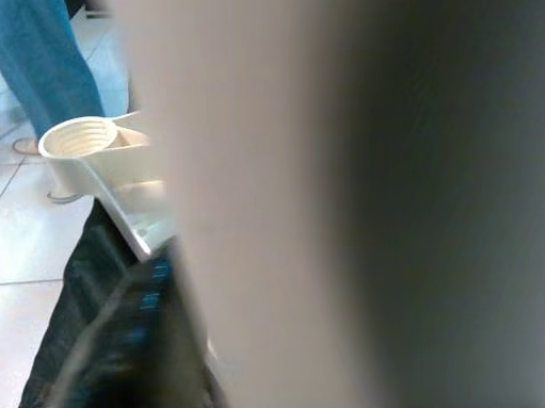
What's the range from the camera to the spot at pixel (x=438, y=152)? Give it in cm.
roughly 4.0 centimetres
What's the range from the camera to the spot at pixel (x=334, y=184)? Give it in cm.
roughly 4.3 centimetres
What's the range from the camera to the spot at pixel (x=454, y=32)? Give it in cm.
roughly 3.6 centimetres
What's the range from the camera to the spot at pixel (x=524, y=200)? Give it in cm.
roughly 4.4 centimetres
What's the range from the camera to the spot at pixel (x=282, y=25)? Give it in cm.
roughly 3.7 centimetres
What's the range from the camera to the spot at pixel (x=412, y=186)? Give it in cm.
roughly 4.1 centimetres
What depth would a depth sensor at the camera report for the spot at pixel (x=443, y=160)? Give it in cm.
roughly 4.0 centimetres
